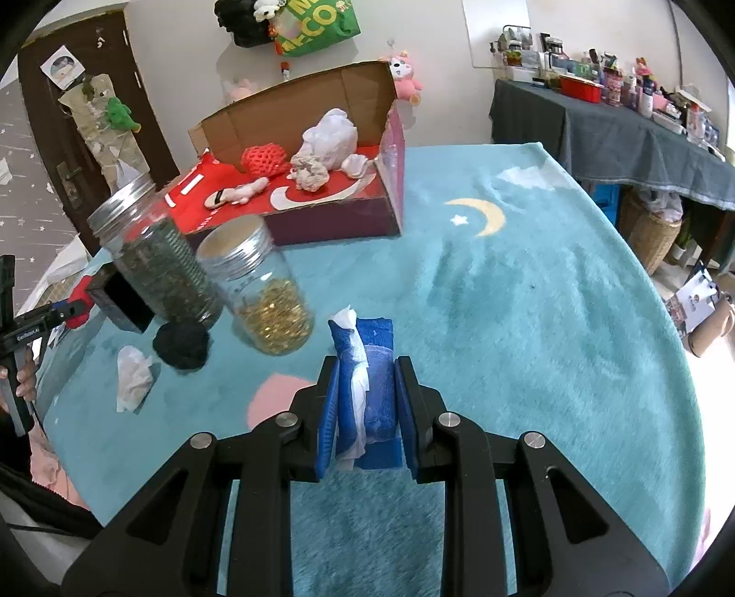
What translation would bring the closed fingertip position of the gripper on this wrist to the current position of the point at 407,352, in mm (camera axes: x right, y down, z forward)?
(22, -4, 24)

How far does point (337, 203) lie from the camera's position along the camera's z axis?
0.663 feet

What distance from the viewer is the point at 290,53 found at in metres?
0.81

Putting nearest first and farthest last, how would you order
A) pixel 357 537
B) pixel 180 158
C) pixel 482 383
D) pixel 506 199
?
pixel 357 537, pixel 482 383, pixel 506 199, pixel 180 158

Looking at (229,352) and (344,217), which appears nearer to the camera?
(229,352)

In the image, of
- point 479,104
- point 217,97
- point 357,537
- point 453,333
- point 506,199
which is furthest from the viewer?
point 217,97

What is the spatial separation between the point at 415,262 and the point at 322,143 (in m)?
0.23

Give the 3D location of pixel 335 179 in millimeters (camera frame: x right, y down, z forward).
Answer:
(-38, -145, 340)

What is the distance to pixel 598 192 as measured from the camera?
29.23 inches

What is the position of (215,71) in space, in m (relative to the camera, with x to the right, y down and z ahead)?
(-0.762, -1.132, 0.959)

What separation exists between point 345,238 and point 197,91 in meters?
1.59

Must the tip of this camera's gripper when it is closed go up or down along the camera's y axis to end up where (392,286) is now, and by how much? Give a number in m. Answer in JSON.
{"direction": "up", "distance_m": 0.041}

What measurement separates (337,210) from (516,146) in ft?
1.05

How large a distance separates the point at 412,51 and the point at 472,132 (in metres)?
0.47

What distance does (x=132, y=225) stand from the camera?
0.13 m

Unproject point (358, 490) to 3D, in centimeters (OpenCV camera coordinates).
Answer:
(-0.3, 8.9, 10.5)

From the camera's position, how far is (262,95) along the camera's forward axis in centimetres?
35.6

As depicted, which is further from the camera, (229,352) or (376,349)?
(229,352)

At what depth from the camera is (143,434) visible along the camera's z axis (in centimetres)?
13.9

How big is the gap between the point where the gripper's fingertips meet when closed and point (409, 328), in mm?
45

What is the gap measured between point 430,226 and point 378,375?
15.7 centimetres

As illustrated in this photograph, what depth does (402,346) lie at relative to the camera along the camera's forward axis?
0.512ft

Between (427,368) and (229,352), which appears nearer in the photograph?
(427,368)

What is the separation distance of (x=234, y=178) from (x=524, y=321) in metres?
0.50

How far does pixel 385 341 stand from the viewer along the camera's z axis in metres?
0.12

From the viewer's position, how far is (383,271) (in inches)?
7.98

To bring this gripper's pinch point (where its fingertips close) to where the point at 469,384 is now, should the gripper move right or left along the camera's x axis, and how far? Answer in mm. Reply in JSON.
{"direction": "right", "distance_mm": 51}
